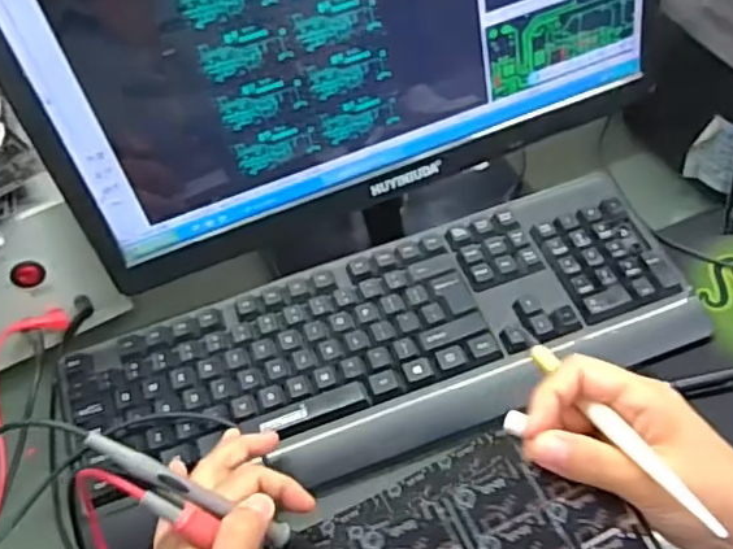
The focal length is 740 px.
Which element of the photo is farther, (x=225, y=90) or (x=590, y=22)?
(x=590, y=22)

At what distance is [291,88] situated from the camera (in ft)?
1.66

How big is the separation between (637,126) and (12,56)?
1.607 ft

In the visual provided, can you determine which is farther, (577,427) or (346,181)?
(346,181)

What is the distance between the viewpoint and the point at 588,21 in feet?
1.82

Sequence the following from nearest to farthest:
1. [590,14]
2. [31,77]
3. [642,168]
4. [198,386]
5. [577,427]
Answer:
[577,427]
[31,77]
[198,386]
[590,14]
[642,168]

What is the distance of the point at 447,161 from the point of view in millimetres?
563

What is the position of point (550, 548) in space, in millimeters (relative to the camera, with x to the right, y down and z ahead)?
(83, 124, 317)

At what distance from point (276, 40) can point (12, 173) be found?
19.1cm

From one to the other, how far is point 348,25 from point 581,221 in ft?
0.71

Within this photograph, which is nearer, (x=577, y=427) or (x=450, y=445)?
(x=577, y=427)

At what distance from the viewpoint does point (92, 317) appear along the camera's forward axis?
57.7cm

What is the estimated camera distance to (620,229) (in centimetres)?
55.8

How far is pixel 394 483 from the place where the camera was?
1.504 ft

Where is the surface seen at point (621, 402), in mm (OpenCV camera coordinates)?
(122, 62, 342)

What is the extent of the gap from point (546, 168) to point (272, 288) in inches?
14.74

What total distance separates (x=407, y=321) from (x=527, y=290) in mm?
89

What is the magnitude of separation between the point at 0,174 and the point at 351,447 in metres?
0.29

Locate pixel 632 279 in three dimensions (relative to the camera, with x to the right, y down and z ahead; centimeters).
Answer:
(18.9, 0.5, 51.9)

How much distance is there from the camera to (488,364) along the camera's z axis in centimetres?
49.4

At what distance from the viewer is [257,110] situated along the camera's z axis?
19.90 inches

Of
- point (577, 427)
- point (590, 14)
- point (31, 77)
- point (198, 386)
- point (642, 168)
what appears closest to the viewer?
point (577, 427)

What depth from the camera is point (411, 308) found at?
52.2 cm
